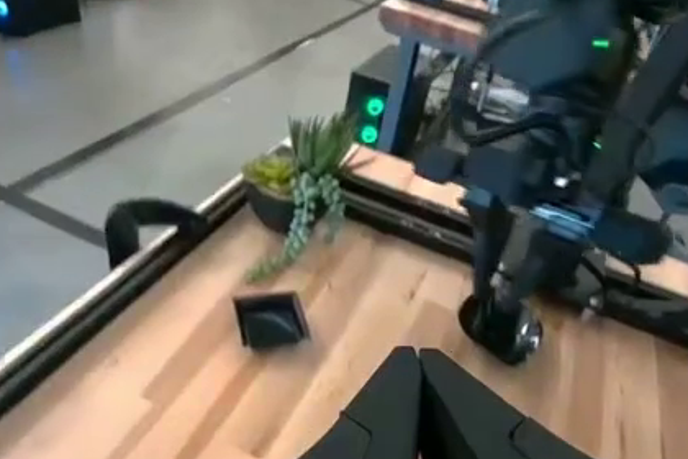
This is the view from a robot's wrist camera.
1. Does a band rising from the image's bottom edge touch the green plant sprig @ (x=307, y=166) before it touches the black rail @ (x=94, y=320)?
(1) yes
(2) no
(2) no
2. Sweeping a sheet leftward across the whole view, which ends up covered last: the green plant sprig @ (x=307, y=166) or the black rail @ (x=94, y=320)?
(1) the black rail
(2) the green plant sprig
(1) the black rail
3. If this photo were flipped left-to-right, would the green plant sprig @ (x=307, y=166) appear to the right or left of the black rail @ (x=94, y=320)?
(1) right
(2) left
(2) left
